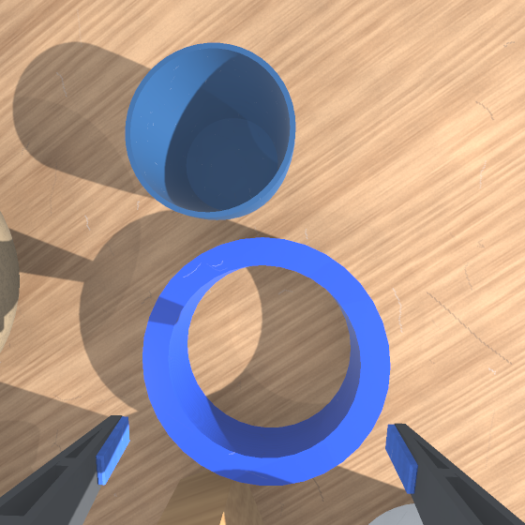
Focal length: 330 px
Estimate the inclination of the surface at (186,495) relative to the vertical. 0°
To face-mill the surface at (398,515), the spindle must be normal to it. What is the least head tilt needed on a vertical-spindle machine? 86°
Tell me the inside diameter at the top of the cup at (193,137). 55 millimetres
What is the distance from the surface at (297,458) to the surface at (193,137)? 144 millimetres
